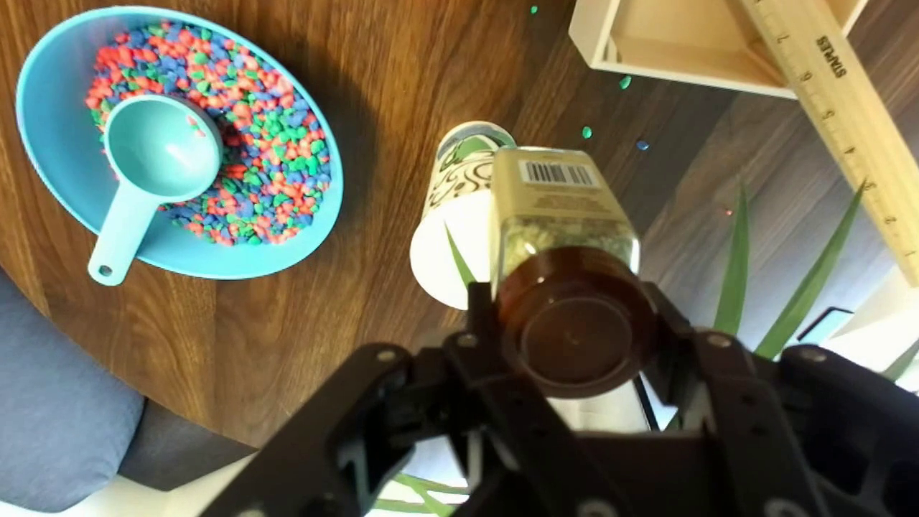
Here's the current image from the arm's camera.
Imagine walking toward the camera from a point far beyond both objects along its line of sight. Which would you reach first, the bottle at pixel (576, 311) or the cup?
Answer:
The cup
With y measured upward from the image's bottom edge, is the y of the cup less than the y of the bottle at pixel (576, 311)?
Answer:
No
